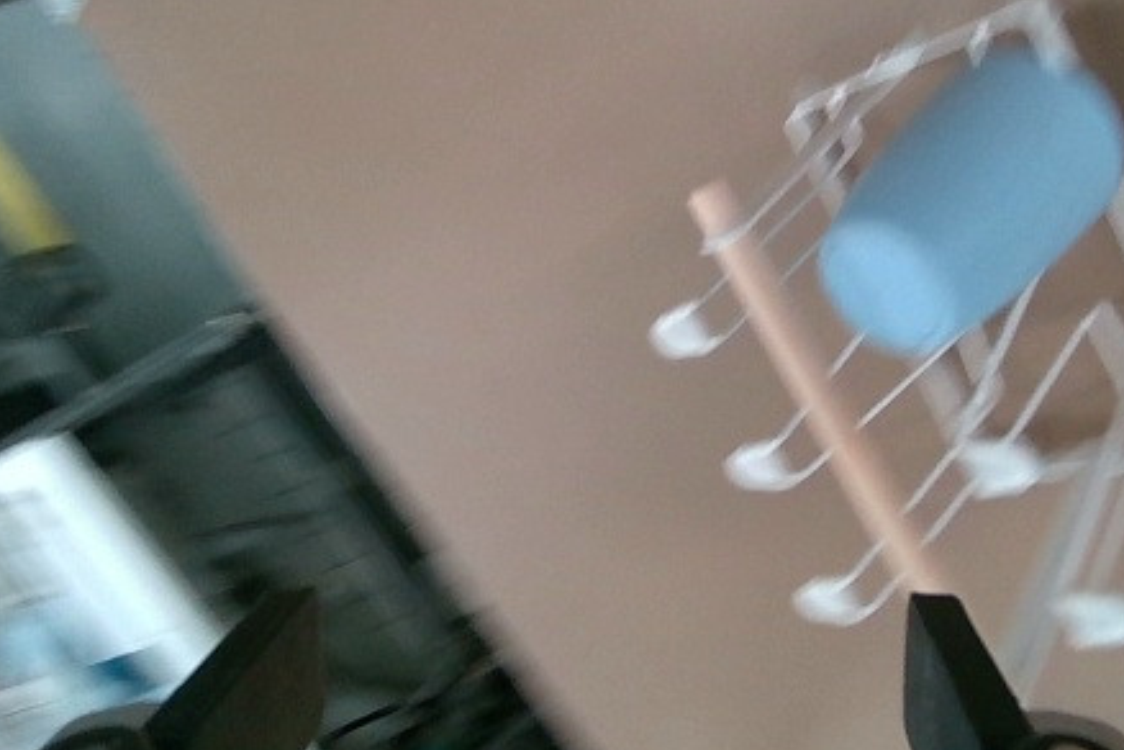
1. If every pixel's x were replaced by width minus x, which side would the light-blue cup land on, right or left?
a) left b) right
a) left
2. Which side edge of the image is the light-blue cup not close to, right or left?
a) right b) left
b) left
